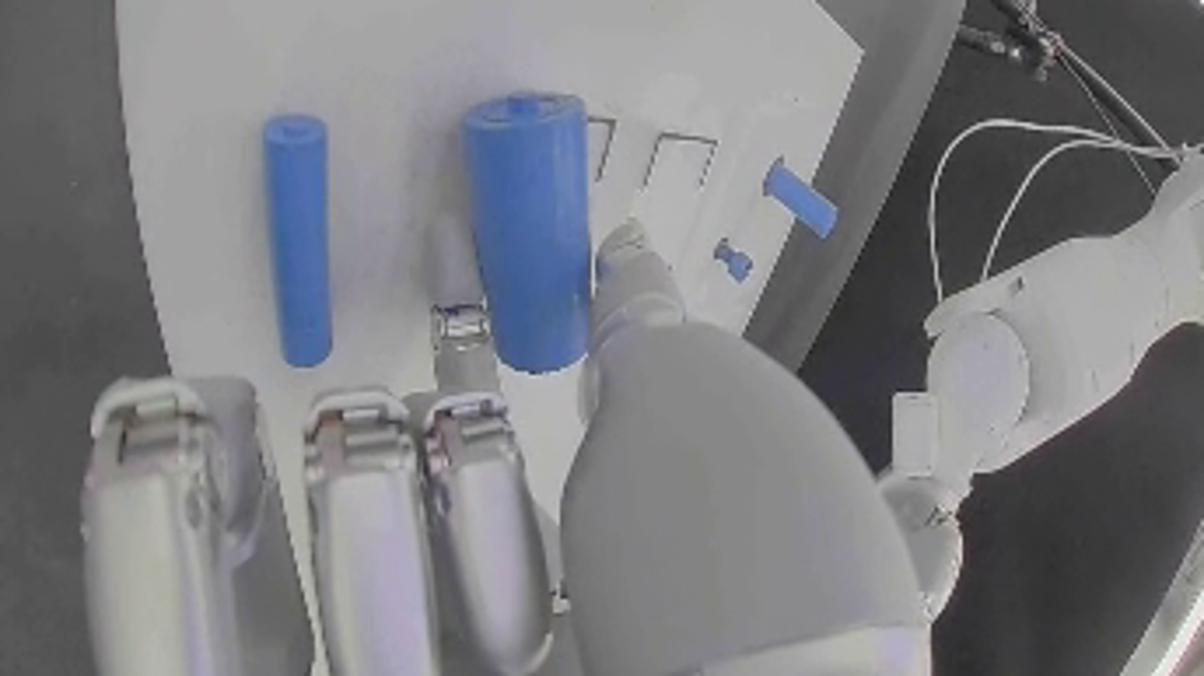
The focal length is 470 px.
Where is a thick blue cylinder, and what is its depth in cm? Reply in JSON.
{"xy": [295, 145], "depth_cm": 8.3}
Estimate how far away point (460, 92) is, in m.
0.118
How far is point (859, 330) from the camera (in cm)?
77.5
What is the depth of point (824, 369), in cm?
83.1
